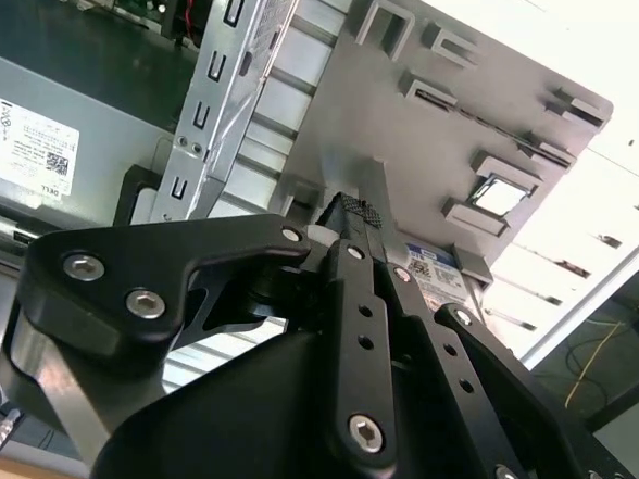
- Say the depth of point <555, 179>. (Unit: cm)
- It's roughly 36.3 cm from the lens.
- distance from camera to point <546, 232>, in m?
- Point <546, 232> sits about 0.398 m away.
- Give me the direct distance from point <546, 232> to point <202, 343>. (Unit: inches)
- That's roughly 15.0 in.
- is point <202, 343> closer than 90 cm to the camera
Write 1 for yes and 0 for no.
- 1
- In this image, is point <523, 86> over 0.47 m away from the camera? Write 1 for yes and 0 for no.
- 0
